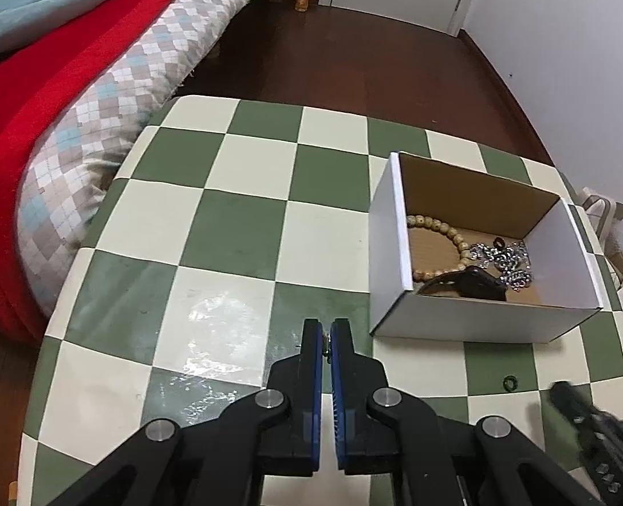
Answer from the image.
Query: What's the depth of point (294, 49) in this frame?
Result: 1382 mm
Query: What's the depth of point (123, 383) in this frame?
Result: 202 mm
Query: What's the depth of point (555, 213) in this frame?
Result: 276 mm
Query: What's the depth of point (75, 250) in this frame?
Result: 279 mm
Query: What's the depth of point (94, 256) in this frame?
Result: 248 mm
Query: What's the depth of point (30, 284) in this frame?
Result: 280 mm
